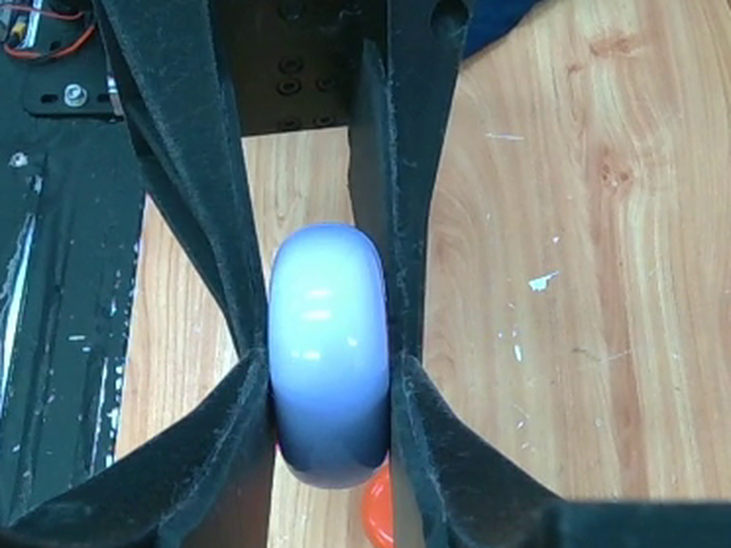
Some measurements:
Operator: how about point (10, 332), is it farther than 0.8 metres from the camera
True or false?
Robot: False
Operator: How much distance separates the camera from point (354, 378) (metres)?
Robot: Around 0.122 metres.
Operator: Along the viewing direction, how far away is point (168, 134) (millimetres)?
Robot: Roughly 144 millimetres.
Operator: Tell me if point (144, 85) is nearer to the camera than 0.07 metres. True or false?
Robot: False
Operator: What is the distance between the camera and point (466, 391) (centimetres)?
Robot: 40.2 centimetres from the camera.
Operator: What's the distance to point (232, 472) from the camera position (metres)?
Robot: That's 0.094 metres.
